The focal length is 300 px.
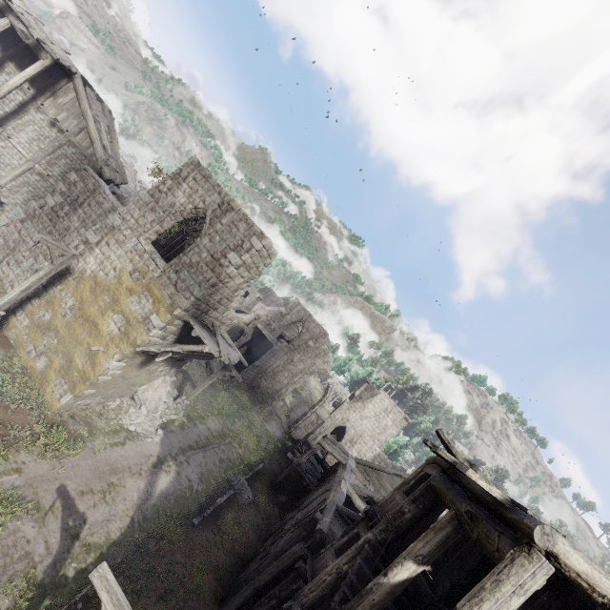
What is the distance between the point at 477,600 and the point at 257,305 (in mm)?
68546

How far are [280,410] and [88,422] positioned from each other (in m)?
25.3

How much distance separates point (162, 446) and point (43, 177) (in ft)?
63.4

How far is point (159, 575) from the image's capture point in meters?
11.1

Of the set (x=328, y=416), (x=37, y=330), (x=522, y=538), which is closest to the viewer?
(x=522, y=538)

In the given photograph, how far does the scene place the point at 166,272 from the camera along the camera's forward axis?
13.4m

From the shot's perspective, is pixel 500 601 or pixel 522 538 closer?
pixel 500 601

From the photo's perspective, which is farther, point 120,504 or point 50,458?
point 120,504

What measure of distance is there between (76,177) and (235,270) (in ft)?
36.4

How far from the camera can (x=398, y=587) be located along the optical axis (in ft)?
20.2

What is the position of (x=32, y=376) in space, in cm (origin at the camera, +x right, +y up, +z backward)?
(-1124, -297, -1259)

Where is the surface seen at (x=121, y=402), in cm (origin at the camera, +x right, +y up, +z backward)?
(-964, -514, -1603)

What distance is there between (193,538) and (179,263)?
40.3ft

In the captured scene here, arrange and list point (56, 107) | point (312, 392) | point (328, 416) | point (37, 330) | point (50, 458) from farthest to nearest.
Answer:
point (312, 392) > point (328, 416) > point (56, 107) > point (37, 330) > point (50, 458)

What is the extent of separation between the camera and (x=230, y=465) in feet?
65.7

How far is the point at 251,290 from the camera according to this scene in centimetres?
4188

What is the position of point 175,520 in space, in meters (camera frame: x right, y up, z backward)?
(-5.50, -9.19, -12.98)

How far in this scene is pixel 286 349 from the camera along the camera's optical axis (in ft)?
113

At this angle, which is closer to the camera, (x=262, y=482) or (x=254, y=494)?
(x=254, y=494)

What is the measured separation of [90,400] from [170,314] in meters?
5.67

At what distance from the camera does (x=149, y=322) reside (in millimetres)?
12945

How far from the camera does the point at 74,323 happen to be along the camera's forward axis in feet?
43.1

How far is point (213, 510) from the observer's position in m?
15.8
